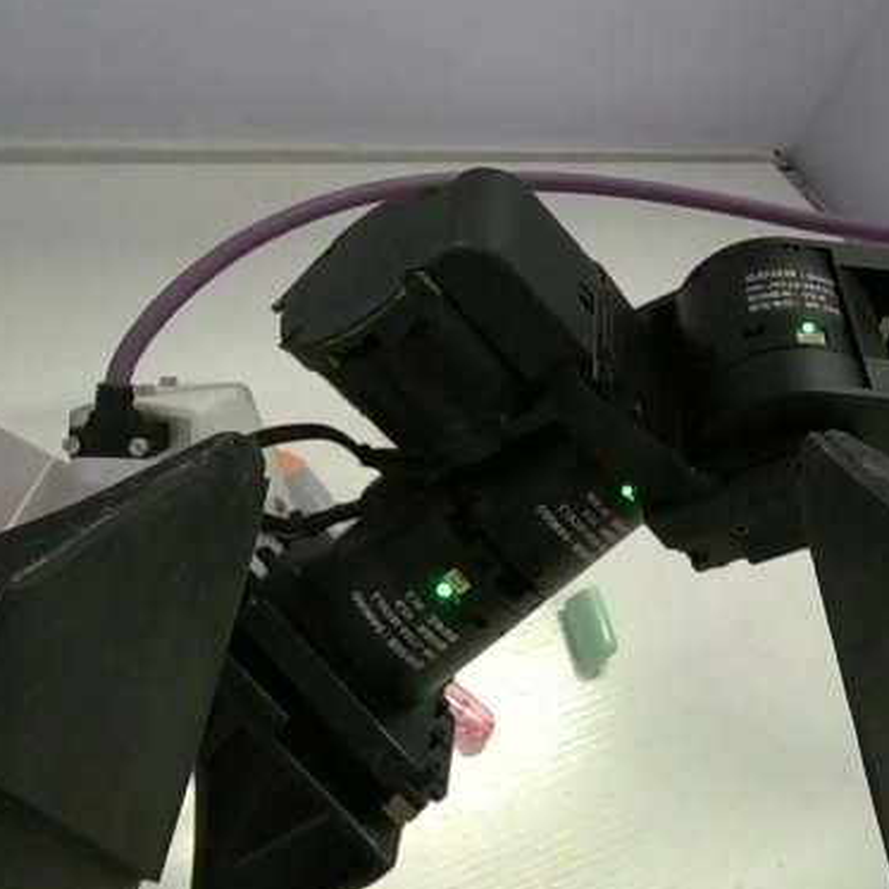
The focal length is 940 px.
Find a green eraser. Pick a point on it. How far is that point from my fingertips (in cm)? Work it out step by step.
Where the fingertips would meet: pixel (527, 449), depth ~ 14.9 cm
Green eraser: pixel (587, 620), depth ~ 53.5 cm
Forward = object depth - fingertip depth = 53.5 - 14.9 = 38.6 cm
Right of the fingertips ~ 1.9 cm
Down from the fingertips ~ 14.0 cm
Total distance = sqrt(forward**2 + right**2 + down**2) = sqrt(38.6**2 + 1.9**2 + 14.0**2) = 41.1 cm
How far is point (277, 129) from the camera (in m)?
0.794
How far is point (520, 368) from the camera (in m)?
0.230
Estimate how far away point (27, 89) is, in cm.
67.5
